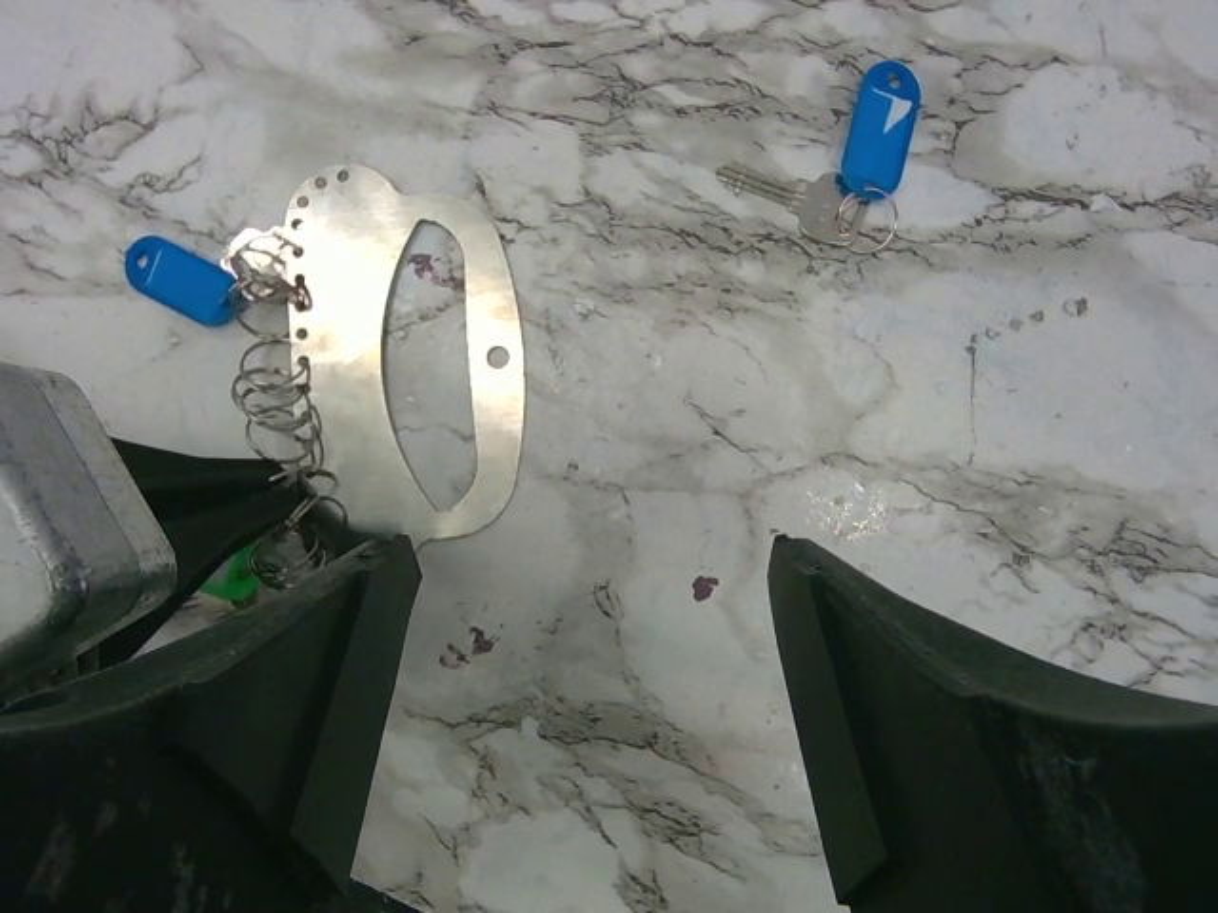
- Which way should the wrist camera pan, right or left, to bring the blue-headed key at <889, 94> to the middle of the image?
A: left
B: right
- B
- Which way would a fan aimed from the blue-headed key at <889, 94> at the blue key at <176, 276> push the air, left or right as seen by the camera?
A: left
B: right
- A
